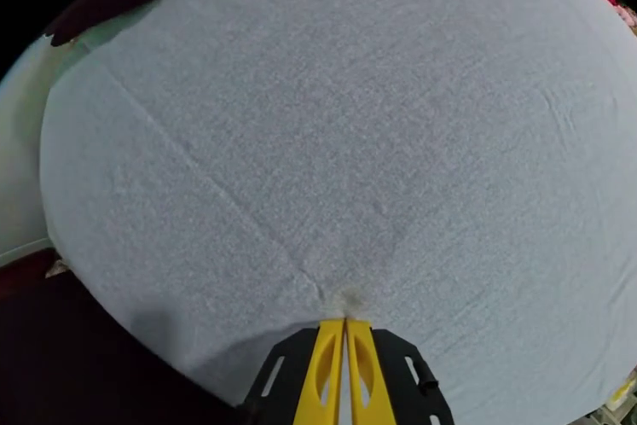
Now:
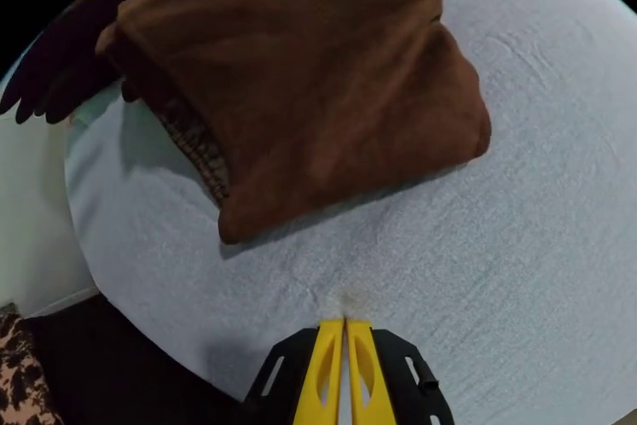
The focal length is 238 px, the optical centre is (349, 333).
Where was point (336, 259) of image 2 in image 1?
[351, 259]
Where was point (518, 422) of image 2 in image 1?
[475, 424]
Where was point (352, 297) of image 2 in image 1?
[359, 299]
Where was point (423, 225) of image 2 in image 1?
[438, 244]
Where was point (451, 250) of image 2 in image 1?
[455, 271]
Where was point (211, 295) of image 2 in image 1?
[198, 273]
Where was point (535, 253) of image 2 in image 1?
[518, 286]
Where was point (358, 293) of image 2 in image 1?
[365, 296]
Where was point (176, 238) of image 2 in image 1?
[165, 199]
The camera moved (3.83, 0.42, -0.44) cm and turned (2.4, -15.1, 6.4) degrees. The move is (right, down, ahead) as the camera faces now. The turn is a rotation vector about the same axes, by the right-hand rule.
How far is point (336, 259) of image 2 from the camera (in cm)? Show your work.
Match in image 1: (351, 259)
Lens distortion: small
With the camera's turn undone = (351, 259) rotated by (-2.4, 15.1, -6.4) degrees = (407, 264)
Shift in x = 407 - 336 = 71 px
Pixels from centre = 407 - 349 = 58 px
Depth = (focal length × move right - pixels from centre × move ahead) / shift = (238 × 3.83 - 58 × (-0.44)) / 71 = (911.54 - (-25.52)) / 71 = 937.06 / 71 = 13.2 cm
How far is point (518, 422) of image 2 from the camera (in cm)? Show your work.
Match in image 1: (475, 424)
Lens distortion: too large to triangulate
Depth by eye ≈ 16.9 cm
